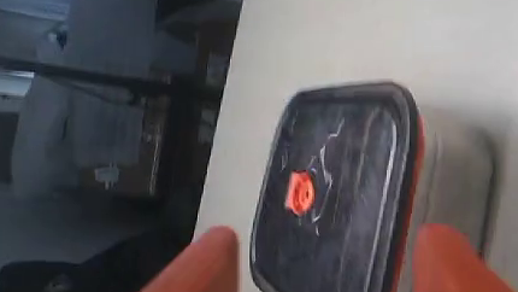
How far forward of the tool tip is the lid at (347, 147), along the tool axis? Estimated 0.238 m.
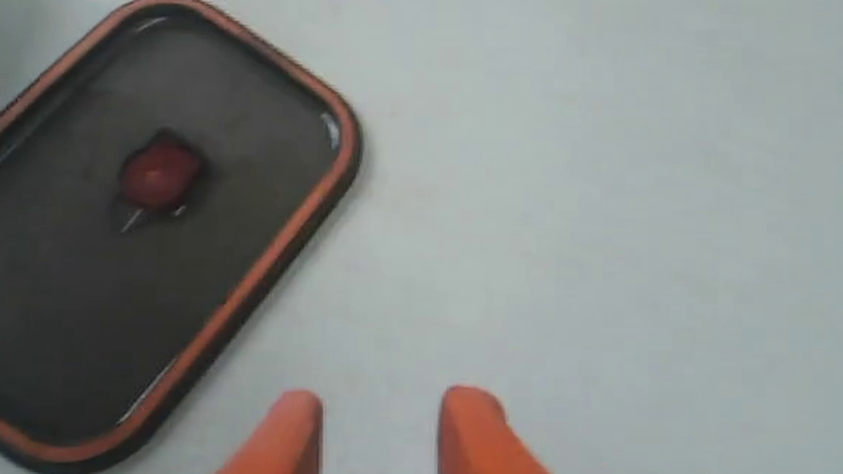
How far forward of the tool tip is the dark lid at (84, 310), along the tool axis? Estimated 0.197 m.
